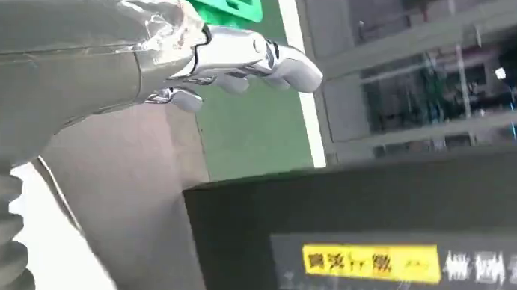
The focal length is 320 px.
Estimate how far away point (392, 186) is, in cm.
20.9
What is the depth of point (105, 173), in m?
0.249
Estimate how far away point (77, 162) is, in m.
0.230
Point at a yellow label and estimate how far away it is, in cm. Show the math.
Position in the image: (400, 263)
Edges: (304, 263), (439, 264)
Size in the image = √((439 - 304)² + (264 - 263)²) = 135 px
Actual size ≈ 9.2 cm
Distance from the camera = focal length · actual size / size in the image = 320 · 9.2 / 135 = 21.8 cm
